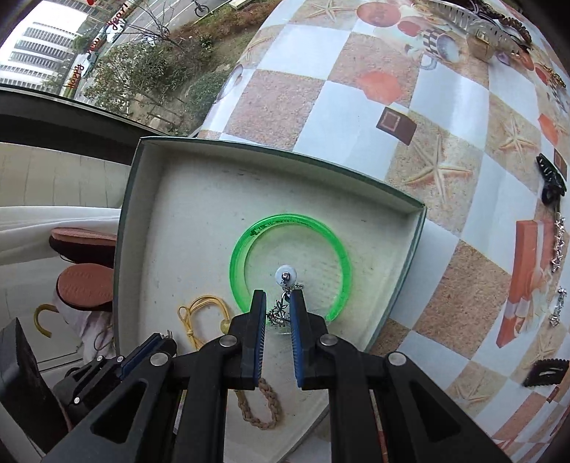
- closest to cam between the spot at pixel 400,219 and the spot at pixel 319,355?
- the spot at pixel 319,355
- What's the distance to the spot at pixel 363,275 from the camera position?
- 13.1 centimetres
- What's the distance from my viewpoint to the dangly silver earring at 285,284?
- 13.5 centimetres
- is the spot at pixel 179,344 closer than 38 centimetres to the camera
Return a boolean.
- true
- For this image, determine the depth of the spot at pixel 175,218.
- 17.9 centimetres
